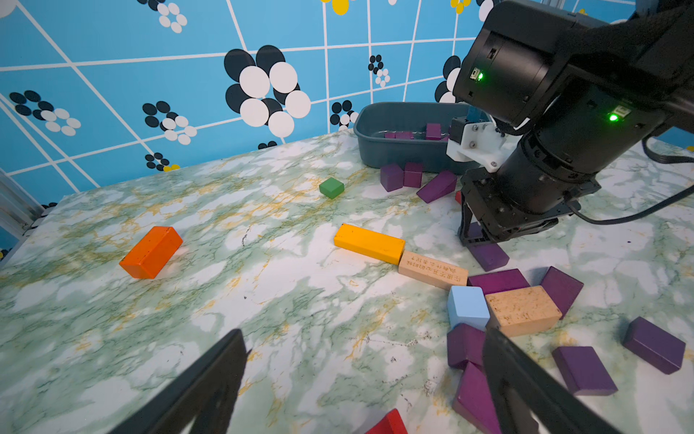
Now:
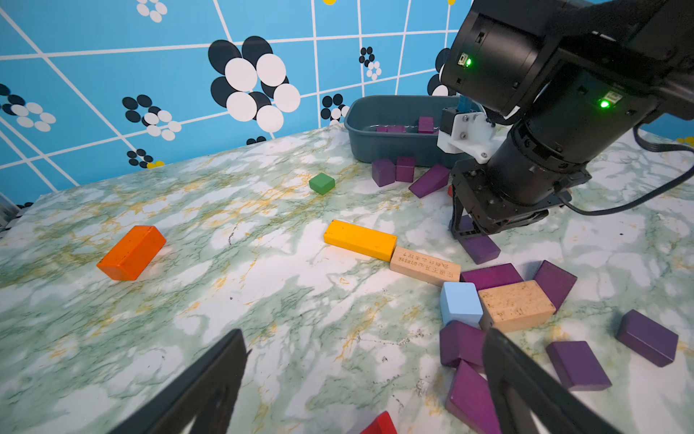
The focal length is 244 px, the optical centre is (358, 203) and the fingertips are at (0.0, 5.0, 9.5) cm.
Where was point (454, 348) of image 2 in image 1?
[461, 350]
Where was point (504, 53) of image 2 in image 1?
[515, 68]
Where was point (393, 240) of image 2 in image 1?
[402, 244]
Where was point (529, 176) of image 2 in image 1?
[539, 185]
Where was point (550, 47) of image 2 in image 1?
[560, 63]
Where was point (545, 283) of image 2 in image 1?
[552, 289]
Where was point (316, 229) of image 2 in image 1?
[326, 232]
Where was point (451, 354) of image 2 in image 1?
[458, 356]
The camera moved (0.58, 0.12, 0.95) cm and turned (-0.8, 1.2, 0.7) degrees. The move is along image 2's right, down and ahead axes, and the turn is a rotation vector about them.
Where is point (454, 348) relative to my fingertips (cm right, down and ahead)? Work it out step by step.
Match in image 1: (461, 350)
Lens distortion: small
With the camera's turn undone = (461, 350) rotated by (0.8, -1.2, -0.7) degrees = (456, 343)
Shift in y = 343 - 348 = -5 px, too small to triangulate
Depth ≈ 21.0 cm
Right of the camera ≈ 8.3 cm
Down from the camera ≈ 11.7 cm
Offset = (right, down, depth) - fingertips = (8.3, 11.7, 21.0) - (0.0, 5.0, 9.5) = (8.3, 6.7, 11.5) cm
Between the fingers? no
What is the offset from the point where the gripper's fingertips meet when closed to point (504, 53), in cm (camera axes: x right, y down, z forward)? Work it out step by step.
Match in image 1: (515, 68)
Lens distortion: small
With the camera's turn undone = (515, 68) rotated by (0.8, -1.2, -0.7) degrees = (507, 63)
Shift in y = 63 - 53 = 10 px
Pixels from centre = 63 - 203 = -140 px
Depth = (focal length * move down - pixels from centre * move ahead) / shift = (244 * 0.12 - (-140) * 0.95) / 10 = (29.28 - (-133)) / 10 = 162.28 / 10 = 16.2 cm
Right of the camera ≈ 9.7 cm
Down from the camera ≈ -9.3 cm
Offset = (right, down, depth) - fingertips = (9.7, -9.3, 16.2) - (0.0, 5.0, 9.5) = (9.7, -14.3, 6.7) cm
Between the fingers? no
